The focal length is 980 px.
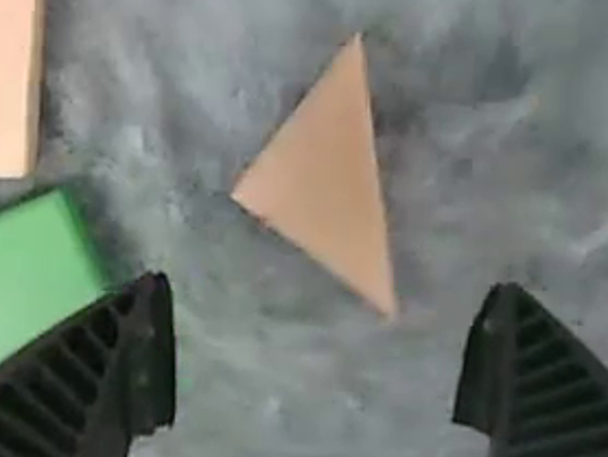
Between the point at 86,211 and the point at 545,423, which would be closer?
the point at 545,423

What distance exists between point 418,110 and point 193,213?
4.3 cm

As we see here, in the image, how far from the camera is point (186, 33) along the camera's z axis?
16.5 cm

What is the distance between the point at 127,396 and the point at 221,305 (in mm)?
59

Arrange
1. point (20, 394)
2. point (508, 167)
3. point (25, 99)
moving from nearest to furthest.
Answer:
point (20, 394)
point (25, 99)
point (508, 167)

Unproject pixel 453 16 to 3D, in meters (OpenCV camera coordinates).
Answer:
(0.026, -0.037, 0.170)

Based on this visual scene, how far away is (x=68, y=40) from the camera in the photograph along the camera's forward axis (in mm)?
162

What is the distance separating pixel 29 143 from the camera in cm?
15.8

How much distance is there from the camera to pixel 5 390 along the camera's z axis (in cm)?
10.2

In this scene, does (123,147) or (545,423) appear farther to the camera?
(123,147)

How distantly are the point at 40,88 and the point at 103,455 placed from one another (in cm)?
7.7

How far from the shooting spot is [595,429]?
0.333 feet

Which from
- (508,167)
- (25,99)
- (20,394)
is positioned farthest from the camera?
(508,167)

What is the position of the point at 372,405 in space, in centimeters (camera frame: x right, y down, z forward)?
(1.2, 3.1, 18.0)

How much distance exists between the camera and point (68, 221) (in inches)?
6.29

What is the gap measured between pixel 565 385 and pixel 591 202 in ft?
0.25

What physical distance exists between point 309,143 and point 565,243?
0.05 m

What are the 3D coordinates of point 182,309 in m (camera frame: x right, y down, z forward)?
(-0.021, 0.014, 0.173)

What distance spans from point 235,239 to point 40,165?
36mm

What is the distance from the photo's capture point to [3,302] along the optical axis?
16.1 cm

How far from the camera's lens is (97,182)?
168 millimetres

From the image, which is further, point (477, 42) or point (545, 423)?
point (477, 42)

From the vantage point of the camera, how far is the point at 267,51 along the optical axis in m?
0.17
